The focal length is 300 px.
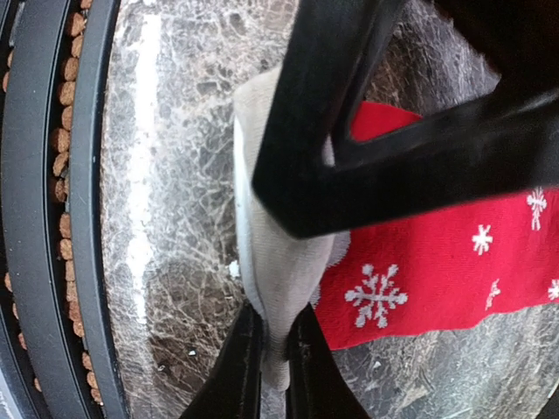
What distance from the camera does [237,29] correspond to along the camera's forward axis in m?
0.08

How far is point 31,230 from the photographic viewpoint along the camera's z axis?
0.250 feet

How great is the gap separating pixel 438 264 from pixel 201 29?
0.11 metres

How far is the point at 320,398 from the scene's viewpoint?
43mm

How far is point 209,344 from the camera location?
0.09 metres

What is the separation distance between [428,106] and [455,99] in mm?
15

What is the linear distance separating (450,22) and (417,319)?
0.12m

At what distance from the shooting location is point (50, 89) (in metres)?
0.07

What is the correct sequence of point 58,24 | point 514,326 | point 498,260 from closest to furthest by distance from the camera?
1. point 58,24
2. point 498,260
3. point 514,326

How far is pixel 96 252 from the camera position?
0.08m

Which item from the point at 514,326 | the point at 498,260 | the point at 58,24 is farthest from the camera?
the point at 514,326

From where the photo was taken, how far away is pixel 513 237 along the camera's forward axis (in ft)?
0.31

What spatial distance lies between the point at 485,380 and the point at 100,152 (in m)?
0.21

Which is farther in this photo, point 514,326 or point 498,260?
point 514,326

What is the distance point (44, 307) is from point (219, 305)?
2.50 inches

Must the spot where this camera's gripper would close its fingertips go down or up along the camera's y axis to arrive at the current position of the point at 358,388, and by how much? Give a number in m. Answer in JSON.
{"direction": "down", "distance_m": 0.043}

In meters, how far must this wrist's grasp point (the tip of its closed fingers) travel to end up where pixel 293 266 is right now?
0.02

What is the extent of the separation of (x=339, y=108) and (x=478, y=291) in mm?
102

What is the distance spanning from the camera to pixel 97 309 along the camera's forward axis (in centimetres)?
8.4

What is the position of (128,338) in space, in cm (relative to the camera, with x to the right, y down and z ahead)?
(-4.8, 4.3, 8.7)

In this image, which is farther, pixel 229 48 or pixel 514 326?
pixel 514 326

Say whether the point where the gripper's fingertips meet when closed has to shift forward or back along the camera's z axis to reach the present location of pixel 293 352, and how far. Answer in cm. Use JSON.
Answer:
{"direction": "back", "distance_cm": 1.7}

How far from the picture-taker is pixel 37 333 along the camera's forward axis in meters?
0.08

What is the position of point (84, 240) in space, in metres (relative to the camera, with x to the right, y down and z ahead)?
(-0.058, 0.009, 0.080)

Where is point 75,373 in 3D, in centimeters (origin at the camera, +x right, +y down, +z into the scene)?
(-7.5, 6.3, 8.6)

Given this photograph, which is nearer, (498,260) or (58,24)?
(58,24)

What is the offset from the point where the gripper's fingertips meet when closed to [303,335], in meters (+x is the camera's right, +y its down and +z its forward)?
(0.006, -0.003, -0.020)
